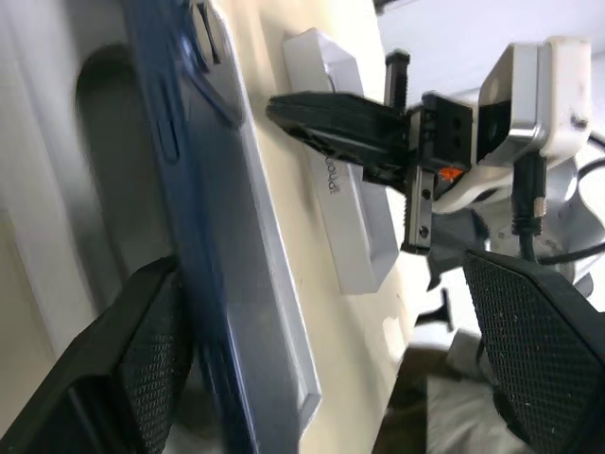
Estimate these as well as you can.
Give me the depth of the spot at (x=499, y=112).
about 158 mm
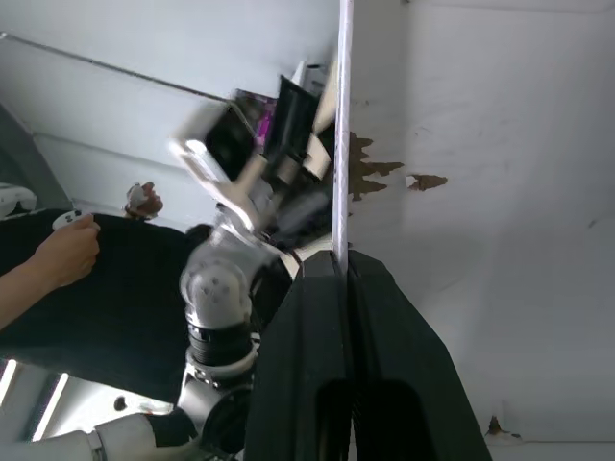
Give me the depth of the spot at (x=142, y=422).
about 336 mm
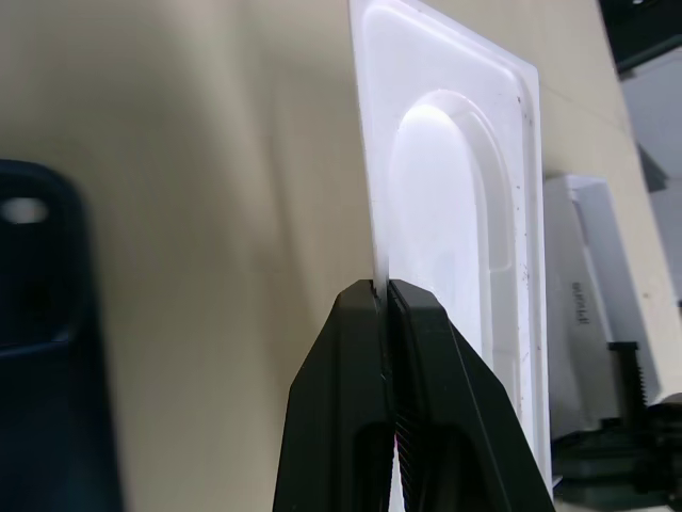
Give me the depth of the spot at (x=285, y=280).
about 159 mm
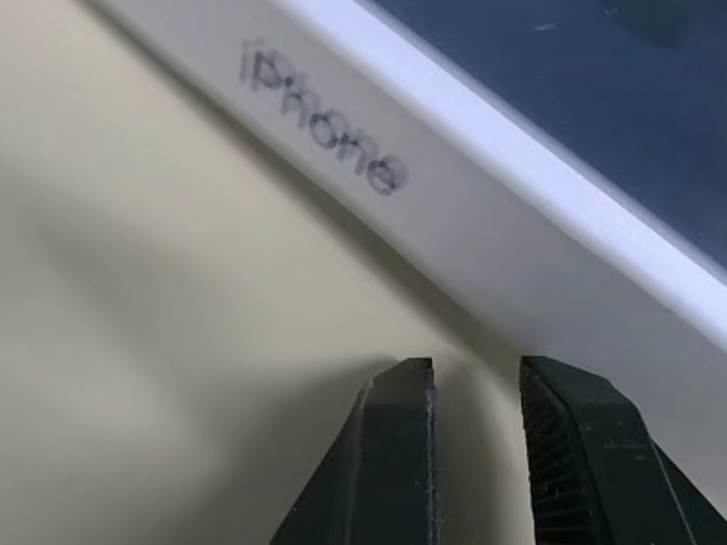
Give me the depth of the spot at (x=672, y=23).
about 119 mm
